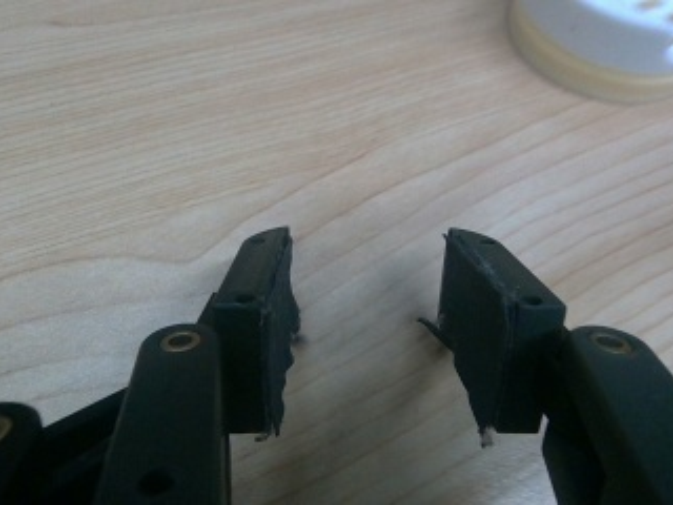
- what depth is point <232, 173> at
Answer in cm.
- Around 13.0 cm.
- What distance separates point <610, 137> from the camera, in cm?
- Around 14.5 cm.
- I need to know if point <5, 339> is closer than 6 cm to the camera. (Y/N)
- N.
